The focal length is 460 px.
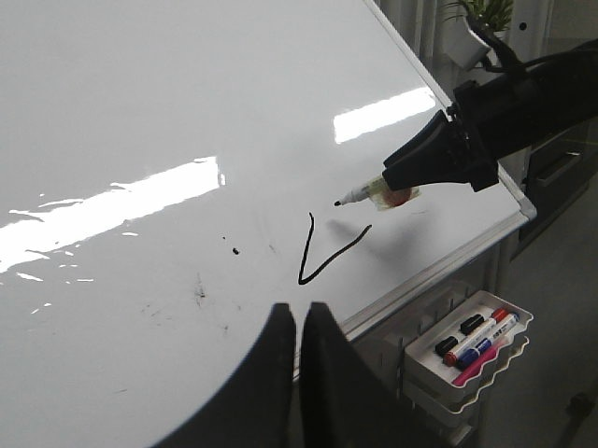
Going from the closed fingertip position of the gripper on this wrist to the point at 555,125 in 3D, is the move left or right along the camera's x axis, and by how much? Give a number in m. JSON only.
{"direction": "right", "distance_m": 0.198}

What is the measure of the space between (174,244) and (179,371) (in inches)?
4.12

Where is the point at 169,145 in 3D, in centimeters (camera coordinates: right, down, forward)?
(-12.4, -5.8, 44.1)

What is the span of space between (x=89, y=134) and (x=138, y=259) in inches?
4.92

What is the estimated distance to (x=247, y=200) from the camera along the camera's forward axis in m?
0.449

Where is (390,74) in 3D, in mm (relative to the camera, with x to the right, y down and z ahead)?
(127, -185, 651)

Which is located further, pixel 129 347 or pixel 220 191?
pixel 220 191

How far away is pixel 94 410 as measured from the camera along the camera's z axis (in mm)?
316

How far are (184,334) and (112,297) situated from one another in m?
0.062

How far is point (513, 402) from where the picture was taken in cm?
142.5

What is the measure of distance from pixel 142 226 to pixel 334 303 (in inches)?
7.36

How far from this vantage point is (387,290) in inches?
18.51

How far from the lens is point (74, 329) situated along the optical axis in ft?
1.093

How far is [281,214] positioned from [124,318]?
0.574 ft

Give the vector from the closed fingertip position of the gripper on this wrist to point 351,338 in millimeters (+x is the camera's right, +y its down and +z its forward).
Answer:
(48, 88, 303)

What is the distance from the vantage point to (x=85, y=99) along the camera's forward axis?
42.5 cm

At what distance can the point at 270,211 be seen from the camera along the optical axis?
0.455m

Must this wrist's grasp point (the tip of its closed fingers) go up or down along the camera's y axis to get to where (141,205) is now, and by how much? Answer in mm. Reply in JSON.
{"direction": "up", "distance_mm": 33}

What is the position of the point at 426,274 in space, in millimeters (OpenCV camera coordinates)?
(138, 76, 501)

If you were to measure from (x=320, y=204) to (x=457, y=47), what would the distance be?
8.07 inches

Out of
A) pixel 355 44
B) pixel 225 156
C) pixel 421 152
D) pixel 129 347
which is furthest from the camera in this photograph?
pixel 355 44

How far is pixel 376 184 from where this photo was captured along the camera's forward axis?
437 mm

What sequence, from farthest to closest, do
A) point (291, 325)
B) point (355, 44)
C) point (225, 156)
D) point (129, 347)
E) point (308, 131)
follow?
point (355, 44), point (308, 131), point (225, 156), point (129, 347), point (291, 325)

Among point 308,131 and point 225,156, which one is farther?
point 308,131

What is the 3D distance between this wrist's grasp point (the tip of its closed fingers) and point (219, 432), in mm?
55

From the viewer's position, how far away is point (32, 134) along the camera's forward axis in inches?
15.28

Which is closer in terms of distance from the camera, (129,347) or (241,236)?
(129,347)
